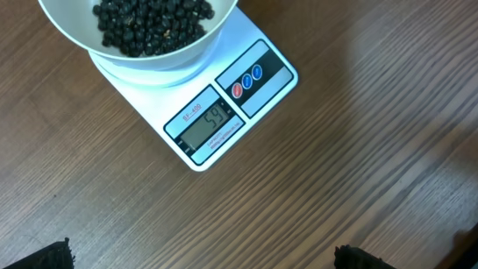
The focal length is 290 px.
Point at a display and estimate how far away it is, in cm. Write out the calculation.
Pixel: (213, 119)
Opposite edges: (187, 143), (223, 110)
Size in the image = sqrt((223 - 187)^2 + (143 - 110)^2) = 49 px
Actual size ≈ 5.1 cm
Depth = focal length * actual size / size in the image = 290 * 5.1 / 49 = 30.2 cm
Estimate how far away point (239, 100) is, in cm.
29.6
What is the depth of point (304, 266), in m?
0.30
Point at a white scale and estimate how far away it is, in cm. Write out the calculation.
Pixel: (202, 101)
Opposite edges: (143, 116), (249, 19)
Size in the image = sqrt((249 - 143)^2 + (116 - 19)^2) = 144 px
Actual size ≈ 15.0 cm
Depth = focal length * actual size / size in the image = 290 * 15.0 / 144 = 30.2 cm
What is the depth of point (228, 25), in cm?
29.6
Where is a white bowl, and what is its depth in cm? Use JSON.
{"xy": [71, 16], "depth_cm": 24.5}
